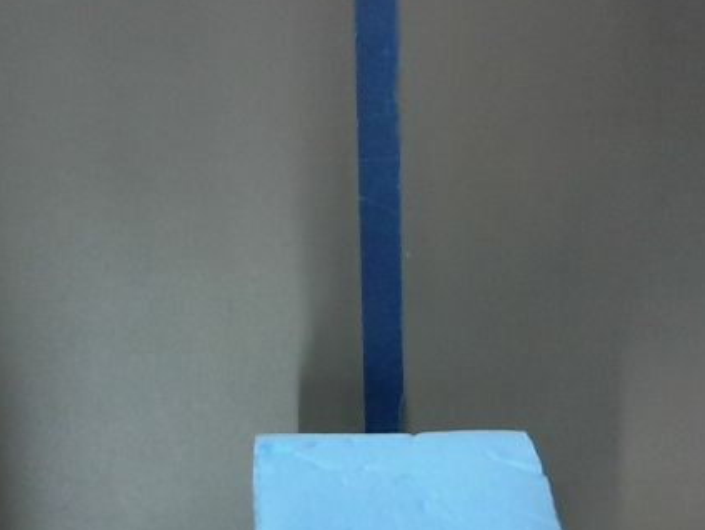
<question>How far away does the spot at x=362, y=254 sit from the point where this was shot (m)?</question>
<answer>about 0.186m</answer>
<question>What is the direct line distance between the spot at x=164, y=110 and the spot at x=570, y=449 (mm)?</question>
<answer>about 129mm</answer>
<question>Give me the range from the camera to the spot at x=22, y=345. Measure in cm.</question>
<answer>about 18.8cm</answer>
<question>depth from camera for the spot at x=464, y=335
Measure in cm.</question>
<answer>about 19.0cm</answer>
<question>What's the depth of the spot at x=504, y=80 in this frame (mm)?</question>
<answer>about 180mm</answer>
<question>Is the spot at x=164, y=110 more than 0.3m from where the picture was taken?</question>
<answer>no</answer>
